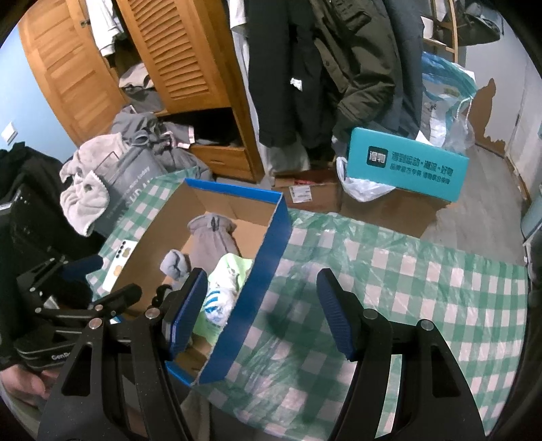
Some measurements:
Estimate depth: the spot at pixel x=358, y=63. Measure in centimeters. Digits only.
35
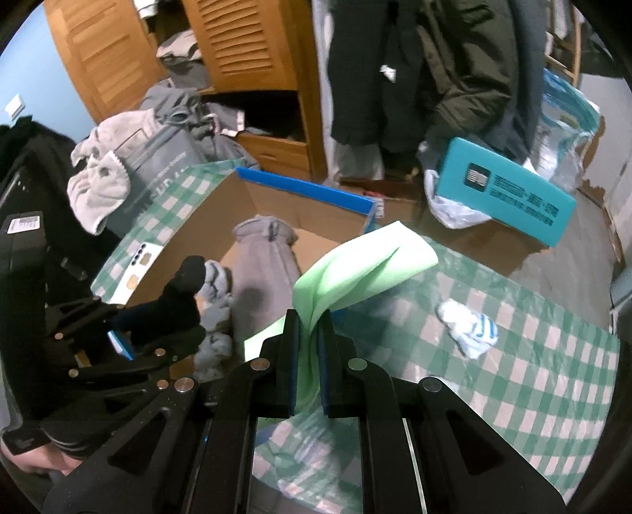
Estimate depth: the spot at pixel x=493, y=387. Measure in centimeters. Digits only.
23
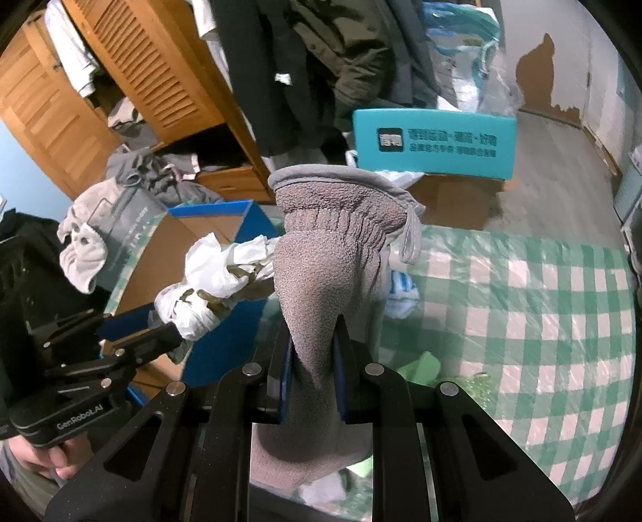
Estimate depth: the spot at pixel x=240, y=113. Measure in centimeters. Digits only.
71
